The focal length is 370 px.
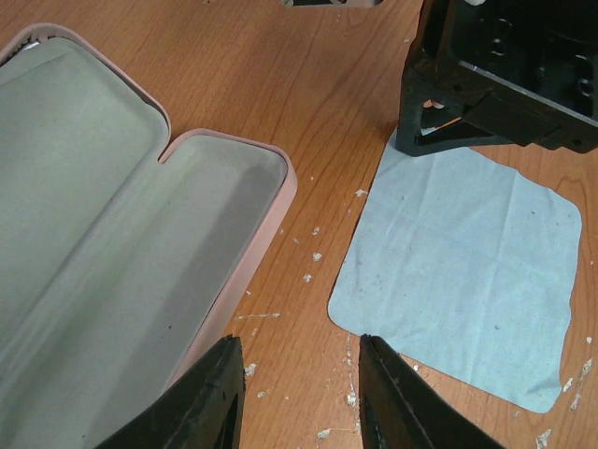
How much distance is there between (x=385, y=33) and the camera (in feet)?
0.78

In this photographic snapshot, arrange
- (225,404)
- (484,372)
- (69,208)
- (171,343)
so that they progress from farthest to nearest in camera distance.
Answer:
(484,372) → (69,208) → (171,343) → (225,404)

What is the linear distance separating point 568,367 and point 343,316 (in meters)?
0.14

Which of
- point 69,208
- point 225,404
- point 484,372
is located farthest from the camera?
point 484,372

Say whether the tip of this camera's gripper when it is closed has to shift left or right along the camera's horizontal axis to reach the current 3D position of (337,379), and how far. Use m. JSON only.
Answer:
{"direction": "right", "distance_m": 0.019}

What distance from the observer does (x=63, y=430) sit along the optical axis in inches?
5.48

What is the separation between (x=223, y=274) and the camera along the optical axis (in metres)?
0.15

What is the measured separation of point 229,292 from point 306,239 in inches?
2.55

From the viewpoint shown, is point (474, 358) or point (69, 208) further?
point (474, 358)

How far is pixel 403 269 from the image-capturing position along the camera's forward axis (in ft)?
0.66

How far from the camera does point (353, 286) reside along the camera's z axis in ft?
0.63

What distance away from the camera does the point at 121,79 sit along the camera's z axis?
0.543 ft

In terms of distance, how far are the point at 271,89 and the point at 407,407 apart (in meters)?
0.19

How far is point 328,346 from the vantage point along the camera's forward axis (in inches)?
7.20

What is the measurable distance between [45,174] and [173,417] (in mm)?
147

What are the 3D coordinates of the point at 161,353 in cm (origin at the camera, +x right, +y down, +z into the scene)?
(-5.2, 4.9, 14.0)

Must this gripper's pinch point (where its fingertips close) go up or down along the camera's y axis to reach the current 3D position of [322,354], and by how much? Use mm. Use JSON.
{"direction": "down", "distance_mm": 29}

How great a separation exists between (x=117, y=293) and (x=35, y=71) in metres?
0.10

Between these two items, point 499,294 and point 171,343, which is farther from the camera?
point 499,294

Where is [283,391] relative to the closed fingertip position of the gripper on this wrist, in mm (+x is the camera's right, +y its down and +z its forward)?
(-7, 44, 78)

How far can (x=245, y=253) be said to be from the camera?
0.14 m

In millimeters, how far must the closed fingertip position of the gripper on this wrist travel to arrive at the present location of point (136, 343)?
85

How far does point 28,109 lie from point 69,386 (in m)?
0.12

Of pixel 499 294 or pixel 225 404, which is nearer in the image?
pixel 225 404

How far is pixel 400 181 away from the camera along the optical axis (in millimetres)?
214

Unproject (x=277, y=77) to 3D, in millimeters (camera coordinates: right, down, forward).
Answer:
(-11, -87, 214)

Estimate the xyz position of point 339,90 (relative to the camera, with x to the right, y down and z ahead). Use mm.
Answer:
(26, -82, 221)
